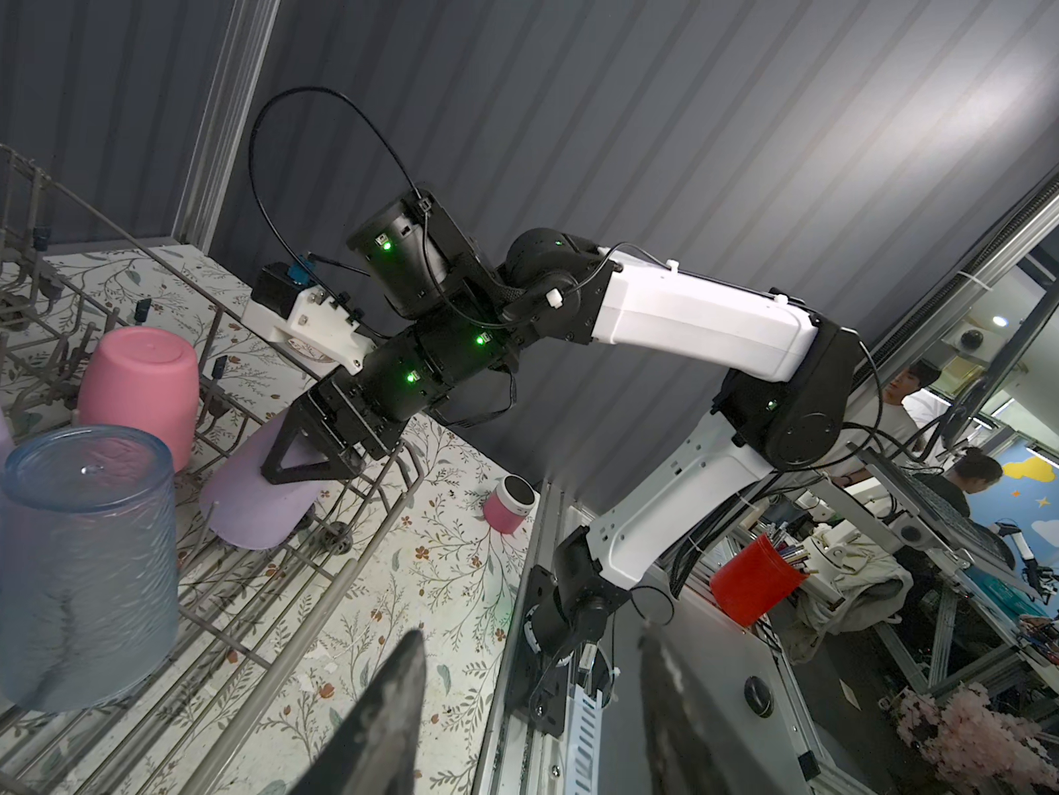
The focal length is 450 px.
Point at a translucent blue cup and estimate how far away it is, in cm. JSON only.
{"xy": [89, 572], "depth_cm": 22.7}
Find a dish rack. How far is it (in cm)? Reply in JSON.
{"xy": [256, 608], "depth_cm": 39.5}
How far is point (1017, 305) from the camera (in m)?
0.601
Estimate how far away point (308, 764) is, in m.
0.339
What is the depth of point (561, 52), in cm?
59.7
